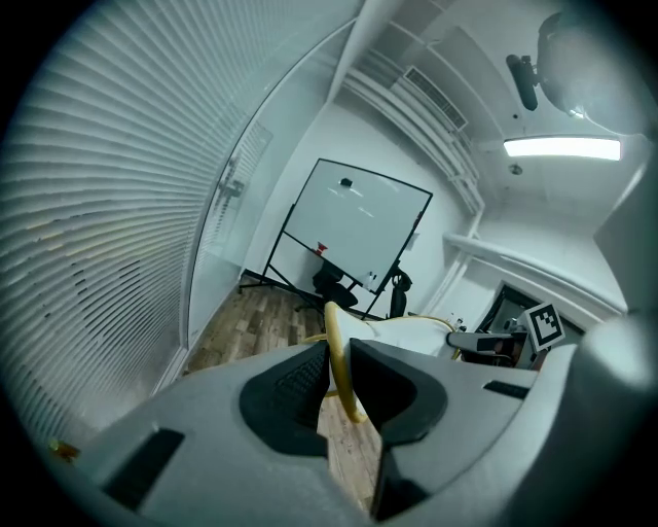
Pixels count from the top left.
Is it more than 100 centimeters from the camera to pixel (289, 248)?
Yes
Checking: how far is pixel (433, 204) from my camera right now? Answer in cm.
Somewhere near 233.5 centimeters.
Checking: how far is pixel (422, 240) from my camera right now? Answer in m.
Close to 2.541 meters.
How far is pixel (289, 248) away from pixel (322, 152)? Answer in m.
Just about 1.383 meters.
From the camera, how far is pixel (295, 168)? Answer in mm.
It's 1763 millimeters away.
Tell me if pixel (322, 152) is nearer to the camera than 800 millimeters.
No
